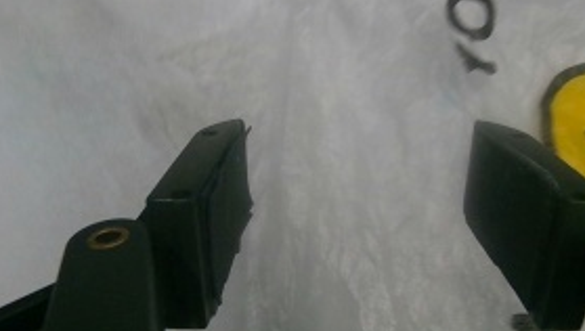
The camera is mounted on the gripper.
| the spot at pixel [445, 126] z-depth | 19.7 cm. |
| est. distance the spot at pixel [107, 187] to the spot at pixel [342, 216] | 8.3 cm. |
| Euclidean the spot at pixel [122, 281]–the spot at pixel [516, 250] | 6.7 cm. |
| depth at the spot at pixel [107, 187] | 16.0 cm. |
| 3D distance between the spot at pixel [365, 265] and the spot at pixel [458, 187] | 5.4 cm. |
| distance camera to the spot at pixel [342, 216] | 17.1 cm. |
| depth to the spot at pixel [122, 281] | 6.3 cm. |
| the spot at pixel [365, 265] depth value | 16.4 cm. |
